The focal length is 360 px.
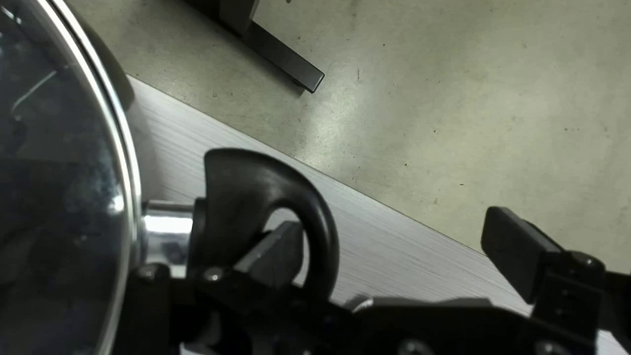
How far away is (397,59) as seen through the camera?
1299mm

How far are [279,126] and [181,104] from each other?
3.266 feet

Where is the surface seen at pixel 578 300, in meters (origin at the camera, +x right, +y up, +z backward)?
(0.066, -0.030, -0.090)

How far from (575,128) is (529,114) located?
0.252m

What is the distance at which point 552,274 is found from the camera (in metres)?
0.103

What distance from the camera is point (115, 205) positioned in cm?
13.8

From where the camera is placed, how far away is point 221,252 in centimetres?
14.5

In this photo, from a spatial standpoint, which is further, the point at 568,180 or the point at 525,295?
the point at 568,180

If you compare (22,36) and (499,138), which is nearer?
(22,36)

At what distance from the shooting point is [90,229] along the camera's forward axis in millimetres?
139

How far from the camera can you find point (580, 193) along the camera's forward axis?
1612mm

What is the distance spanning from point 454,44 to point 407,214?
667 millimetres

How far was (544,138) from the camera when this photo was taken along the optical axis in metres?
1.532

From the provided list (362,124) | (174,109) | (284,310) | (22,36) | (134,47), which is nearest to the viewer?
(284,310)

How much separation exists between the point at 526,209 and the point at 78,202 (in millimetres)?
1733

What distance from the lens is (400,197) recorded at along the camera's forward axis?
1.378m

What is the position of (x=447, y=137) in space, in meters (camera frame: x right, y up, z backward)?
(0.514, 0.158, -1.403)

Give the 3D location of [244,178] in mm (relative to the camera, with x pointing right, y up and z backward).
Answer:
(-28, 0, -145)

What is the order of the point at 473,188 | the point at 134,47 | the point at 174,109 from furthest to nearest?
the point at 473,188, the point at 134,47, the point at 174,109

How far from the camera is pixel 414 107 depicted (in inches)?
52.89

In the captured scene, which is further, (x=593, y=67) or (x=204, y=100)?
(x=593, y=67)

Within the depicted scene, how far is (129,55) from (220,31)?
0.914ft

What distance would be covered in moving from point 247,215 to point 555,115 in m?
1.762
